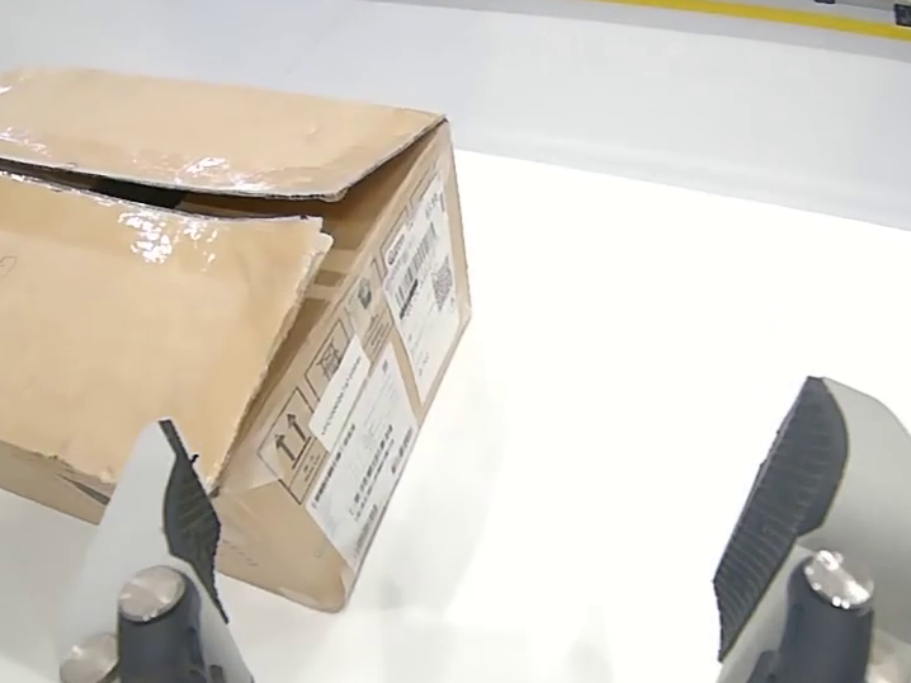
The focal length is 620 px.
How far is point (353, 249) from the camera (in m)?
0.286
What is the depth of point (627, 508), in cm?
37.5
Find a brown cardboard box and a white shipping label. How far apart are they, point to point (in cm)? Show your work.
Brown cardboard box: pixel (4, 292), depth ≈ 26.3 cm
White shipping label: pixel (354, 484), depth ≈ 33.1 cm
Offset across the image ≈ 16.8 cm
Depth offset = 33.1 - 26.3 = 6.8 cm
Total distance = √(offset across the image² + depth offset²) = √(16.8² + 6.8²) = 18.1 cm
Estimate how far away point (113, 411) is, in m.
0.233
